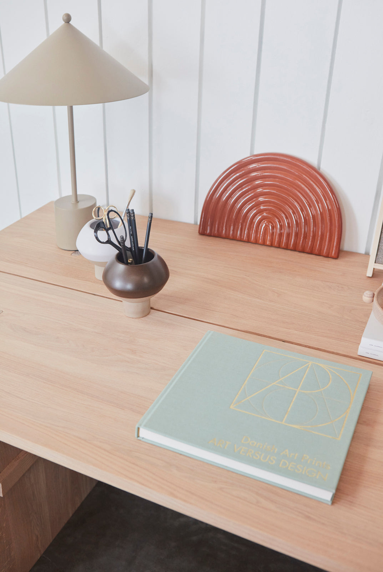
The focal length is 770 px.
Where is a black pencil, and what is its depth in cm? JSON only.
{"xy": [131, 236], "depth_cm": 136.8}
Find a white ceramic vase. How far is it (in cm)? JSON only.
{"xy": [96, 247], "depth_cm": 145.3}
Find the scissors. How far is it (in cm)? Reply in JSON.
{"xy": [109, 228], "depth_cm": 145.0}
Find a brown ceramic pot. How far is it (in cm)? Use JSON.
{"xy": [136, 282], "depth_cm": 132.9}
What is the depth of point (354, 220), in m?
1.607
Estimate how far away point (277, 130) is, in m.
1.594
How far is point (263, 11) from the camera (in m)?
1.507
